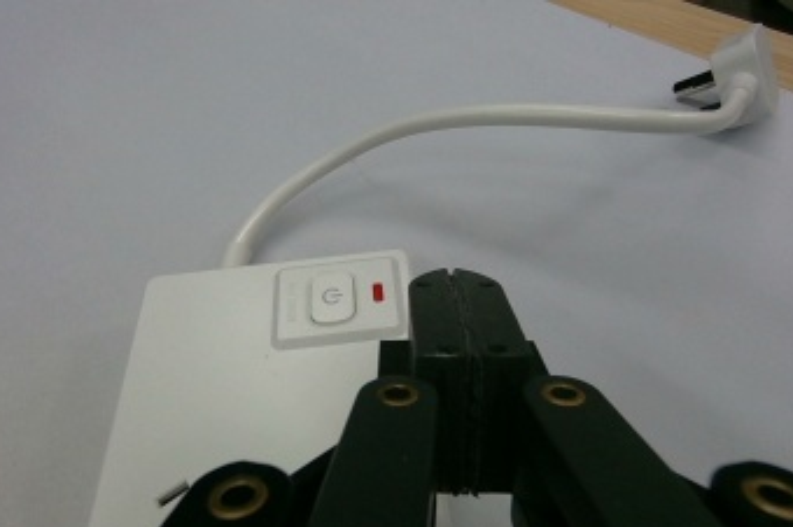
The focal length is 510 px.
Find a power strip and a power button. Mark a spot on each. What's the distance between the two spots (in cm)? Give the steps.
Power strip: at (253, 367), depth ~ 14.0 cm
Power button: at (334, 301), depth ~ 14.9 cm
Offset in the image plane ~ 2.8 cm
Depth offset = 14.9 - 14.0 = 0.9 cm
Straight-line distance = sqrt(offset in the image plane**2 + depth offset**2) = sqrt(2.8**2 + 0.9**2) = 2.9 cm
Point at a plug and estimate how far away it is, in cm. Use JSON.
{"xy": [742, 68], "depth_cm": 19.9}
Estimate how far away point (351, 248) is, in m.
0.196
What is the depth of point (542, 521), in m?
0.066
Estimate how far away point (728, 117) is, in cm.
16.8
